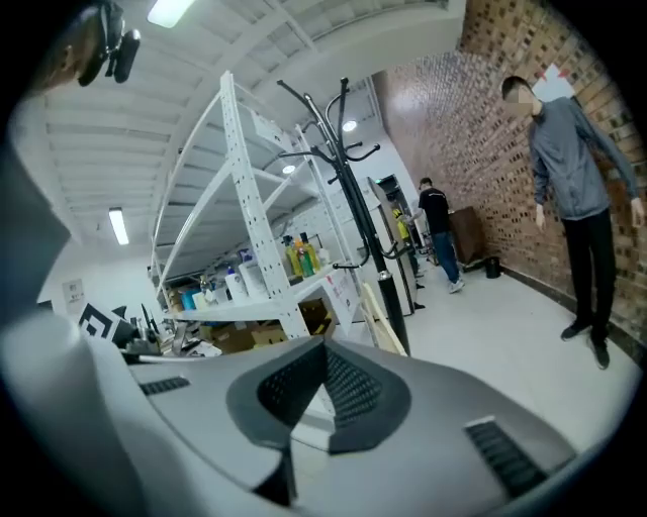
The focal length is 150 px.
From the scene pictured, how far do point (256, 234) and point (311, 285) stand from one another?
0.735 feet

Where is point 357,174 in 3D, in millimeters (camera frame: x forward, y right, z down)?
(5433, 1318, -3156)

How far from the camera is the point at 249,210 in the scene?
34.5cm

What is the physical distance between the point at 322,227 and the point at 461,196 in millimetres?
2580

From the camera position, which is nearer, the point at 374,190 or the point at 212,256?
the point at 212,256

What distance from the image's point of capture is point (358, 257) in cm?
189.1

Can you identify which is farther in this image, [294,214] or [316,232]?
[316,232]

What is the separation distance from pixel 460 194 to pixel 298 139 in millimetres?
2924

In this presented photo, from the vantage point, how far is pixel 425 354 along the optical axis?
39.62 inches

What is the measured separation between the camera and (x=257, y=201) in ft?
1.131

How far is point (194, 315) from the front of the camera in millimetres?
637

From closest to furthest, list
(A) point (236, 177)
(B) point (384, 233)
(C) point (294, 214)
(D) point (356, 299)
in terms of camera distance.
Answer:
(A) point (236, 177) < (D) point (356, 299) < (C) point (294, 214) < (B) point (384, 233)

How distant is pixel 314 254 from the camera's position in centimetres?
73.4

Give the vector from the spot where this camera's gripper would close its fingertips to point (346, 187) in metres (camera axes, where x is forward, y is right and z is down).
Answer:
(0.348, 0.079, -0.268)

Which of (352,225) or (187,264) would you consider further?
(352,225)

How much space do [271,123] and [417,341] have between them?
6.558ft

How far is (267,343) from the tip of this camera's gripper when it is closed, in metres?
0.734

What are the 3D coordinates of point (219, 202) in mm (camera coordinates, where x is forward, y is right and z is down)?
(533, -420, -216)

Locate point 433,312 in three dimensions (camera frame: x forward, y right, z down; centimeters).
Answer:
(152.6, 130.8, 68.2)

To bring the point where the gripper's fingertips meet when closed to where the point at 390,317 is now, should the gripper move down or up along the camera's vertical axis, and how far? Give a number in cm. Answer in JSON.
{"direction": "down", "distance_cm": 15.0}

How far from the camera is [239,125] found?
0.349m

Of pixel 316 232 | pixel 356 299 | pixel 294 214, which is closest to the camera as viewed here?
pixel 356 299

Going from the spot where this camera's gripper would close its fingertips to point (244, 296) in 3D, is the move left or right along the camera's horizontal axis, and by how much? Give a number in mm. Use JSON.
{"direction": "left", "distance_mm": 334}

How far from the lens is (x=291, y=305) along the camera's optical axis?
34.1 centimetres

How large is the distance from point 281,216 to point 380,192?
5.383ft

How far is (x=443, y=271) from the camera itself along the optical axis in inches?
101.64

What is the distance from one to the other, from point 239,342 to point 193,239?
77.2 centimetres
